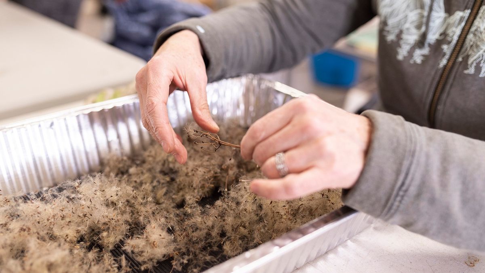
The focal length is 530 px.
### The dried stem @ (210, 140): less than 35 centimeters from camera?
no

